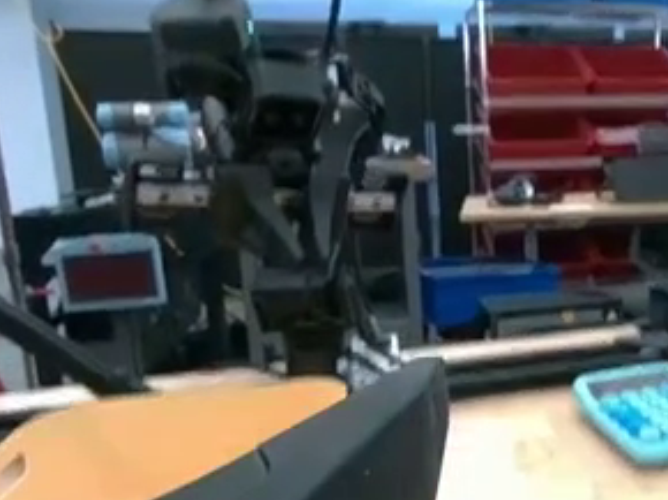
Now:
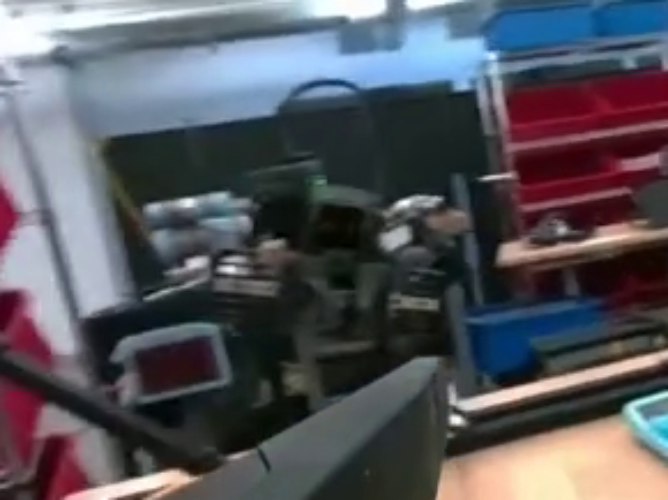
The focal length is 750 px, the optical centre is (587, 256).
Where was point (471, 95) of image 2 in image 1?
[454, 43]
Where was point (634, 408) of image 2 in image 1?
[584, 384]
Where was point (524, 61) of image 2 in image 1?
[513, 14]
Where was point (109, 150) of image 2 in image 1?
[64, 43]
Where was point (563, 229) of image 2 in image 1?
[530, 191]
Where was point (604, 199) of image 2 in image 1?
[576, 167]
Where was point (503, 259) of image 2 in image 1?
[466, 213]
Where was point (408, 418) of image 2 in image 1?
on the gripper
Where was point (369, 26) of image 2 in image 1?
out of view
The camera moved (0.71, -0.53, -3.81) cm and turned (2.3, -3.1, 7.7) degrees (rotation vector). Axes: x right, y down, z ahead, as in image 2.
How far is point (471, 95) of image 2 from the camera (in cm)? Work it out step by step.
Match in image 1: (454, 43)
Lens distortion: small
Without the rotation = (454, 43) rotated by (-2.3, 3.1, -7.7) degrees = (472, 93)
Parallax in y = 93 - 95 = -2 px, too small to triangulate
Estimated depth ≈ 390.3 cm
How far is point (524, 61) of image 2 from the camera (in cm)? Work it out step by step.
Match in image 1: (513, 14)
Lens distortion: small
Without the rotation = (513, 14) rotated by (-2.3, 3.1, -7.7) degrees = (525, 57)
Parallax in y = 57 - 61 = -4 px, too small to triangulate
Estimated depth ≈ 377.0 cm
